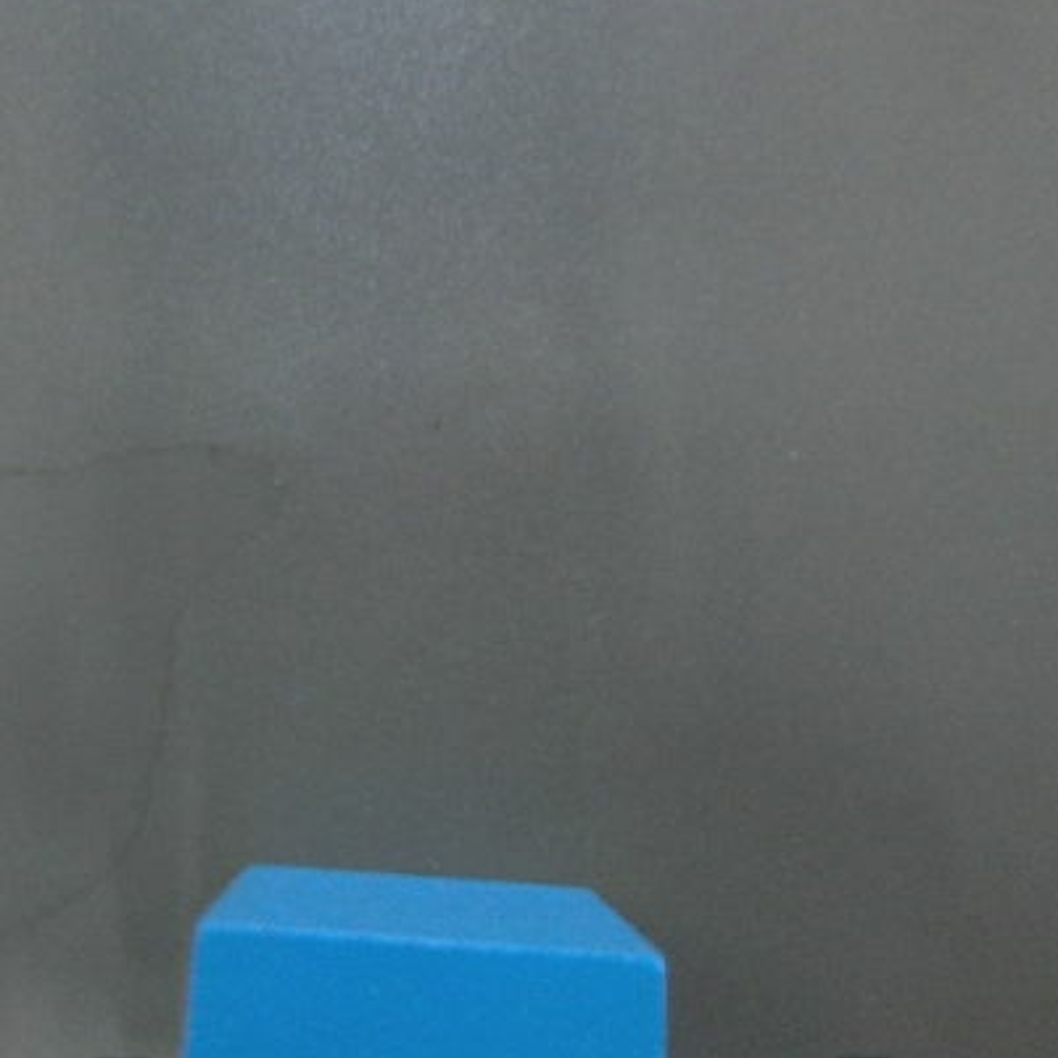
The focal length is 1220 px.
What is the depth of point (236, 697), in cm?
18.5
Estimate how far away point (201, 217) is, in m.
0.201
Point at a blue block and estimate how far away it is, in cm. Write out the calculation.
Location: (317, 964)
Edges: (193, 965), (663, 965)
Size in the image = 663 − 193 = 470 px
Real size ≈ 4.9 cm
Depth = focal length × real size / size in the image = 1220 × 4.9 / 470 = 12.7 cm
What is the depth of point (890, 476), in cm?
19.3
